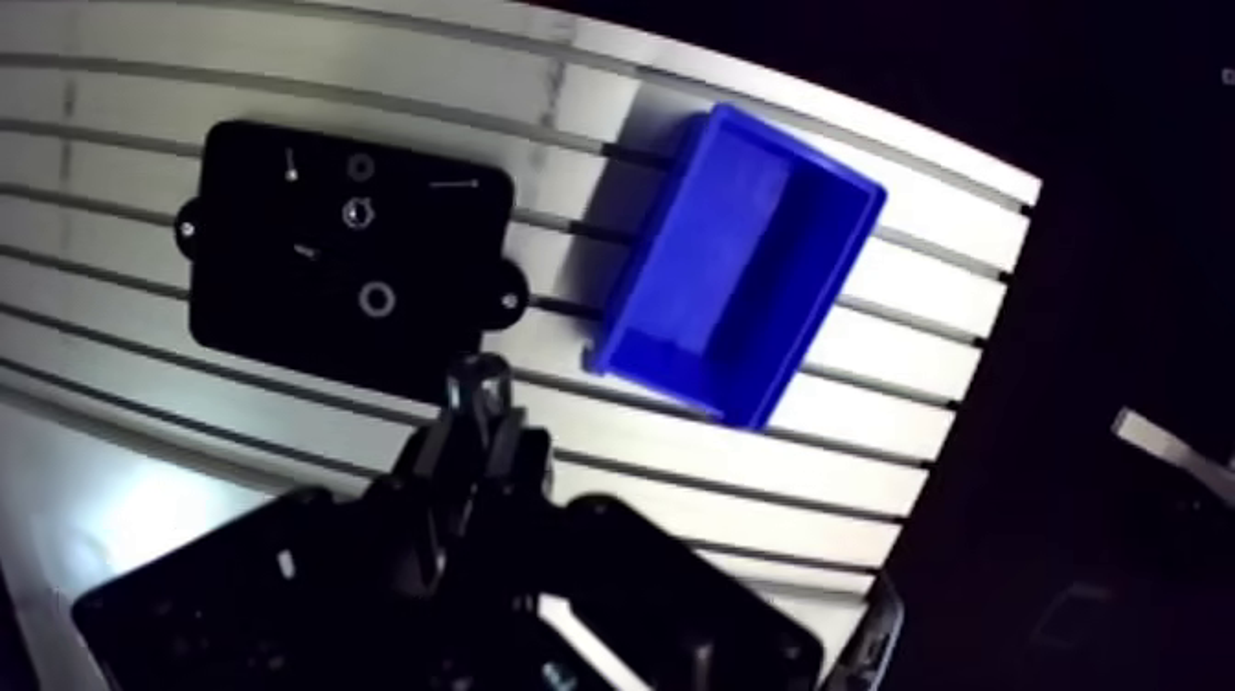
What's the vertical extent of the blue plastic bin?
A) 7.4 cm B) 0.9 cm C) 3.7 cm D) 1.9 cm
A)
